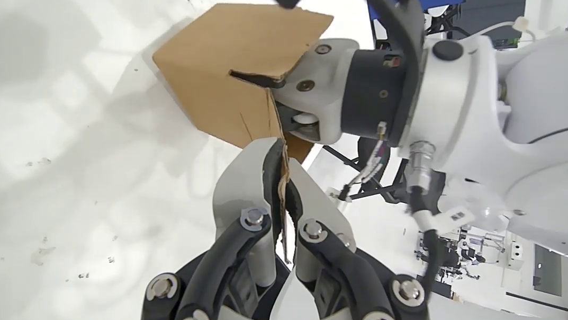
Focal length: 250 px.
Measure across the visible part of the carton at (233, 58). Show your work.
Actual span ≈ 11.7 cm
Edges: (201, 131), (257, 5)
Span in the image = √((257 − 201)² + (131 − 5)²) = 138 px
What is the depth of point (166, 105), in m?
0.224
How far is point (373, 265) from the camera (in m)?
0.080
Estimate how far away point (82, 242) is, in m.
0.185
